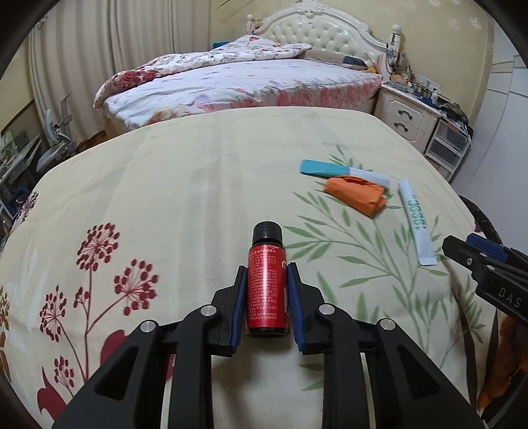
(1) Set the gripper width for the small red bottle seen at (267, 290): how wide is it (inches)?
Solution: 0.8in.
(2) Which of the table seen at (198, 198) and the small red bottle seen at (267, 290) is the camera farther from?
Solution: The table.
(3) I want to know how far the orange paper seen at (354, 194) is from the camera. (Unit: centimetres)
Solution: 16.4cm.
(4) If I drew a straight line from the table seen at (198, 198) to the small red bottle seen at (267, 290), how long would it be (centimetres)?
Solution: 11.1cm.
